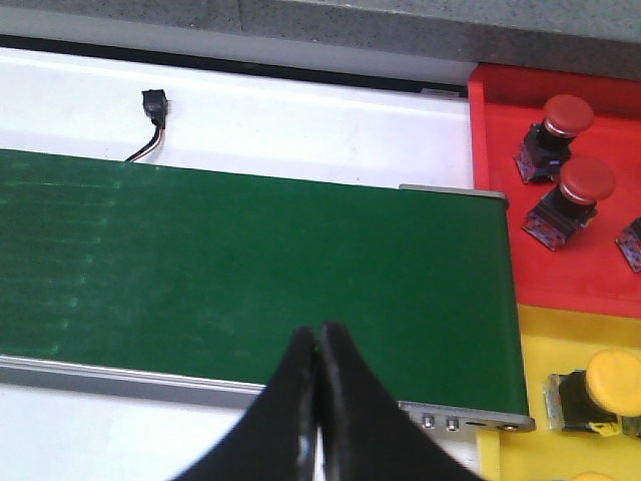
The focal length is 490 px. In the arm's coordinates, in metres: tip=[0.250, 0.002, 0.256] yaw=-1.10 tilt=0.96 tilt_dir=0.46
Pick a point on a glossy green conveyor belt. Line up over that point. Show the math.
Glossy green conveyor belt: pixel (150, 268)
Spot straight below the gripper: (327, 477)
Offset right in the picture ≈ -0.111 m
Offset up in the picture ≈ 0.121 m
Picture right, in the arm's axes = (cos(yaw), sin(yaw)) = (cos(-1.10), sin(-1.10)) = (0.454, -0.891)
Picture up, in the arm's axes = (-sin(yaw), cos(yaw)) = (0.891, 0.454)
Move = offset right × picture right + offset up × picture up = -0.111 × (0.454, -0.891) + 0.121 × (0.891, 0.454) = (0.057, 0.154) m
Target = tip + move = (0.250, 0.002) + (0.057, 0.154) = (0.307, 0.156) m
Distance to move = √(0.057² + 0.154²) = 0.164 m
Lined up before moving (within 0.02 m)? 0.164 ≥ 0.02, so no
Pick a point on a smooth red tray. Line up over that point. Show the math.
Smooth red tray: pixel (586, 276)
Spot straight below the gripper: (327, 477)
Offset right in the picture ≈ 0.211 m
Offset up in the picture ≈ 0.152 m
Picture right, in the arm's axes = (cos(yaw), sin(yaw)) = (cos(-1.10), sin(-1.10)) = (0.454, -0.891)
Picture up, in the arm's axes = (-sin(yaw), cos(yaw)) = (0.891, 0.454)
Move = offset right × picture right + offset up × picture up = 0.211 × (0.454, -0.891) + 0.152 × (0.891, 0.454) = (0.231, -0.119) m
Target = tip + move = (0.250, 0.002) + (0.231, -0.119) = (0.481, -0.117) m
Distance to move = √(0.231² + (-0.119)²) = 0.260 m
Lined up before moving (within 0.02 m)? 0.260 ≥ 0.02, so no
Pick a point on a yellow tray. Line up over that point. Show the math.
Yellow tray: pixel (559, 340)
Spot straight below the gripper: (327, 477)
Offset right in the picture ≈ 0.174 m
Offset up in the picture ≈ 0.099 m
Picture right, in the arm's axes = (cos(yaw), sin(yaw)) = (cos(-1.10), sin(-1.10)) = (0.454, -0.891)
Picture up, in the arm's axes = (-sin(yaw), cos(yaw)) = (0.891, 0.454)
Move = offset right × picture right + offset up × picture up = 0.174 × (0.454, -0.891) + 0.099 × (0.891, 0.454) = (0.167, -0.110) m
Target = tip + move = (0.250, 0.002) + (0.167, -0.110) = (0.417, -0.108) m
Distance to move = √(0.167² + (-0.110)²) = 0.200 m
Lined up before moving (within 0.02 m)? 0.200 ≥ 0.02, so no
